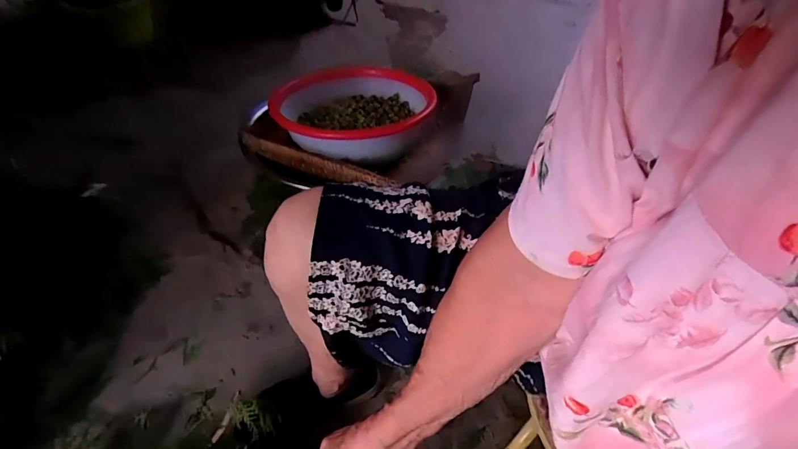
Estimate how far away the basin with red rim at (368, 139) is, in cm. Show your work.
Opposite edges: (267, 101), (433, 113)
Real size ~ 37.7 cm
Size in the image = sqrt((433 - 267)**2 + (113 - 101)**2) = 166 px
Focal length ~ 400 px
Depth = focal length * real size / size in the image = 400 * 37.7 / 166 = 90.8 cm
